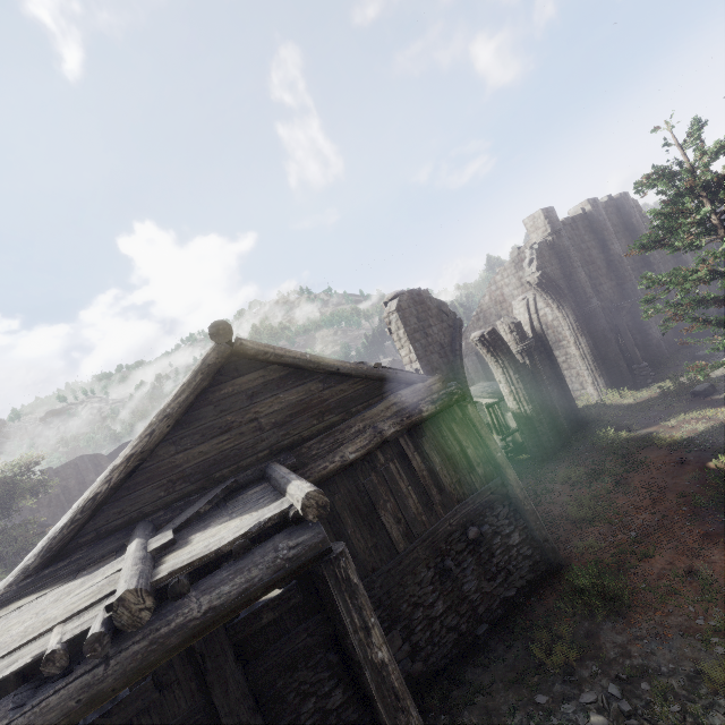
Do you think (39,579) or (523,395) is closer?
(39,579)

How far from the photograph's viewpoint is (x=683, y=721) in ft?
16.1

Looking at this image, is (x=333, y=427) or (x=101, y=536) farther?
(x=333, y=427)

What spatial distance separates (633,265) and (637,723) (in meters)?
27.5

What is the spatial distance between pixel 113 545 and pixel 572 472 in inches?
534

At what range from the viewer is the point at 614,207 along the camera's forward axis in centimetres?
2544

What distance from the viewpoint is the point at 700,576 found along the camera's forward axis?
6.71 m

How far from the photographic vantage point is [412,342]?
1241 cm

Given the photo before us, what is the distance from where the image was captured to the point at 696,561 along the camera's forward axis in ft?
24.1

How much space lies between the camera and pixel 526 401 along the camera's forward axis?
15.5 m

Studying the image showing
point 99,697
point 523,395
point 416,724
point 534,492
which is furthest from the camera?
point 523,395

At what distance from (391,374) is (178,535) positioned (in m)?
5.10

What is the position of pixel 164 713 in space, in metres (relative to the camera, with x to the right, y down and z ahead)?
(-3.02, 5.35, 5.53)

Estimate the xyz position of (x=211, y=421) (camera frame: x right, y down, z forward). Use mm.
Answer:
(-2831, 1113, 6785)

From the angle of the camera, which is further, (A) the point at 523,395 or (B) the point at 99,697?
(A) the point at 523,395

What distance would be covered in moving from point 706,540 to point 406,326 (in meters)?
9.02

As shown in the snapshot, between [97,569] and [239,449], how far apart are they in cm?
263

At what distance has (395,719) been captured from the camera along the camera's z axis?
4656mm

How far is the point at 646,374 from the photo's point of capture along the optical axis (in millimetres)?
19562

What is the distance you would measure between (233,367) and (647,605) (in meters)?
9.03

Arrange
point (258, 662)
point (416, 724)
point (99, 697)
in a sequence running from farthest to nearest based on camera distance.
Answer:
point (258, 662) > point (416, 724) > point (99, 697)

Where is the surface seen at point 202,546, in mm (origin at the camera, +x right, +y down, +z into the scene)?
(-2152, 2472, 4867)

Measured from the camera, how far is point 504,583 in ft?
26.8
